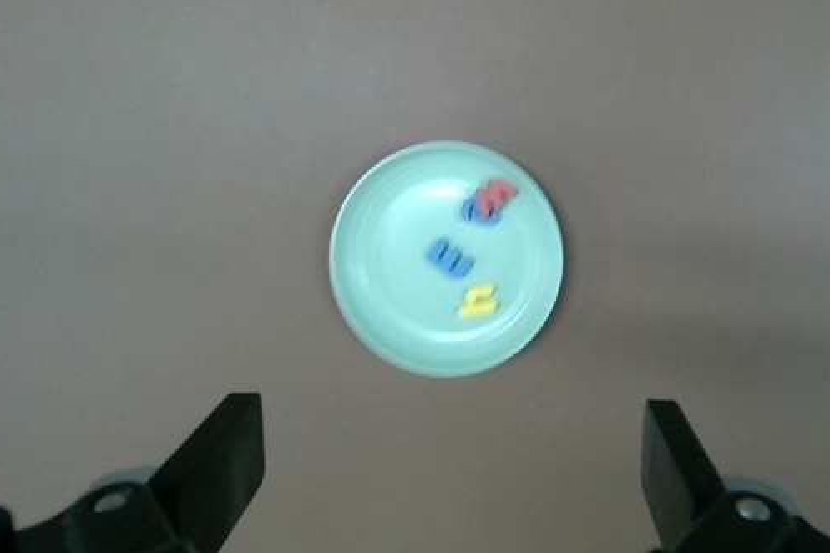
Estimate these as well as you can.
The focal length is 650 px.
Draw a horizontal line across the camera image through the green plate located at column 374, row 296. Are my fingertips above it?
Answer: no
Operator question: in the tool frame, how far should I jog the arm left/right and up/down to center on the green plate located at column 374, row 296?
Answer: 10 centimetres to the left and 7 centimetres down
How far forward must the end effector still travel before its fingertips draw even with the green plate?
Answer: 41 centimetres
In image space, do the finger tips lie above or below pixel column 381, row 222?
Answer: below
